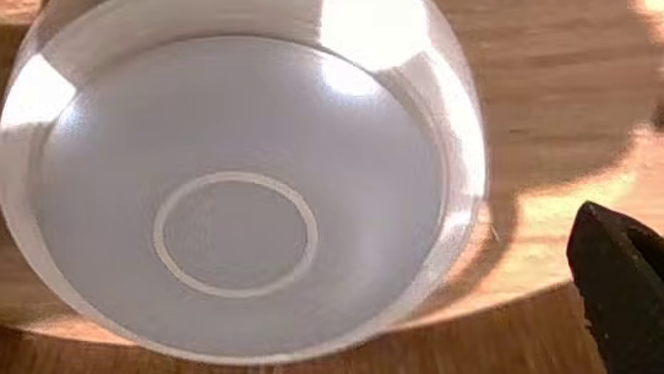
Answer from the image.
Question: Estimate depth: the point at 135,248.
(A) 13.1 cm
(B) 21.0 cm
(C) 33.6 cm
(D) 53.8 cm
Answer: A

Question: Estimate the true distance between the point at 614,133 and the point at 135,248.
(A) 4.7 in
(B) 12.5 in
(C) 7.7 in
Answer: A

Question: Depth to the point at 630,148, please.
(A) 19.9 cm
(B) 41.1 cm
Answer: A

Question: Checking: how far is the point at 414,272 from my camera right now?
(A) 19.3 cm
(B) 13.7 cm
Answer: B

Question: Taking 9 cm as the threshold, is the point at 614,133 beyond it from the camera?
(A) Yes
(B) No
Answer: A

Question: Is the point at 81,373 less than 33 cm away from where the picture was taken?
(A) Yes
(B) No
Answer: A

